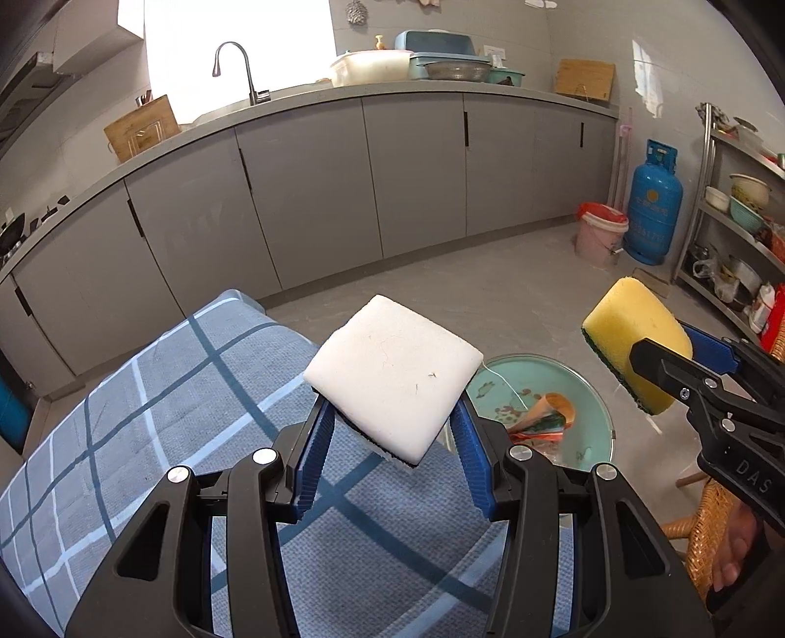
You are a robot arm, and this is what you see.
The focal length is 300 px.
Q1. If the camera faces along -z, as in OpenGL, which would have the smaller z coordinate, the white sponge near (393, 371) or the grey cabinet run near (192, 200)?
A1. the grey cabinet run

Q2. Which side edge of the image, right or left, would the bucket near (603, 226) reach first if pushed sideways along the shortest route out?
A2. right

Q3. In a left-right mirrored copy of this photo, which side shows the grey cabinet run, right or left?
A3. right

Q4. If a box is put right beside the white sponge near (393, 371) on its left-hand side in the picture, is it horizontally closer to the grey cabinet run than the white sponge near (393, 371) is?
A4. yes

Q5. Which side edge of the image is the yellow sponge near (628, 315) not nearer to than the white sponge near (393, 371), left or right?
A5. left

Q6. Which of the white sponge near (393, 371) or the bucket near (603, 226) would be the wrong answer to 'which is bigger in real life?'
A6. the white sponge

